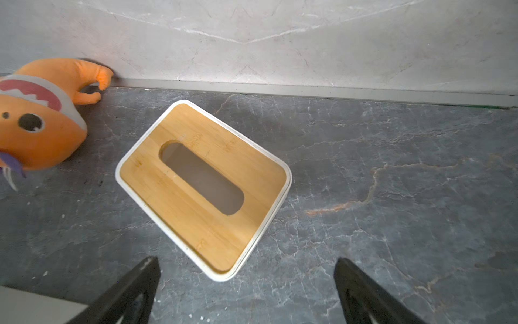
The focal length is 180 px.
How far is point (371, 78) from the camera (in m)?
0.27
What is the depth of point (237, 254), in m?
0.17
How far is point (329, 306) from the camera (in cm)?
19.2
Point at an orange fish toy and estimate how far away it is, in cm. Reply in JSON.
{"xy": [42, 123], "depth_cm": 24.4}
